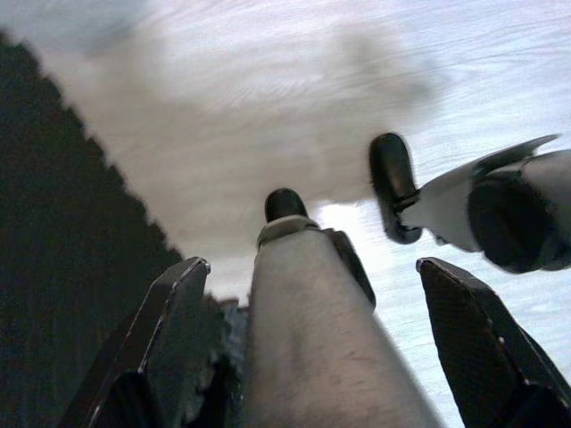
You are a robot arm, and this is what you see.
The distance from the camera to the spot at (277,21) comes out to 56 centimeters.
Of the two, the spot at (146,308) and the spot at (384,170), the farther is the spot at (384,170).
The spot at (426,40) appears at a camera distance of 58 centimeters.
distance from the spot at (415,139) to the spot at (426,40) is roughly 16 centimeters
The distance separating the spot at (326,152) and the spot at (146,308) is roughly 55 centimeters.
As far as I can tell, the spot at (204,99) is 58 centimeters from the camera.
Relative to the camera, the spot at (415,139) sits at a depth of 61 centimeters.
